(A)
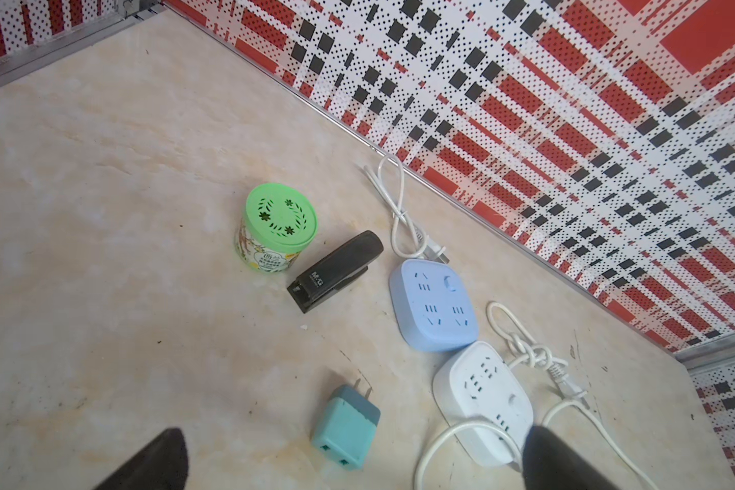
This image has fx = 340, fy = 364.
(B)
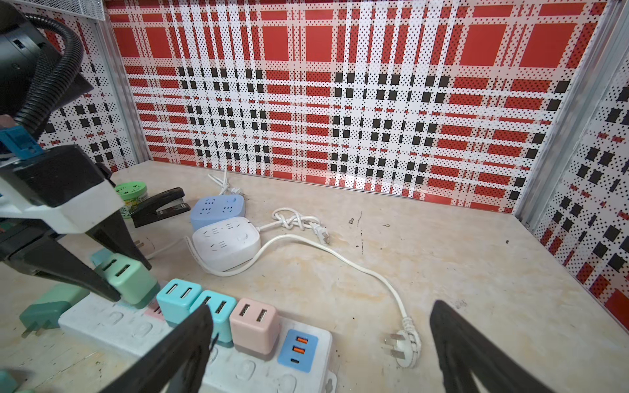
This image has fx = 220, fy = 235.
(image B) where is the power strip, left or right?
left
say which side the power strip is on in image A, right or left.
right
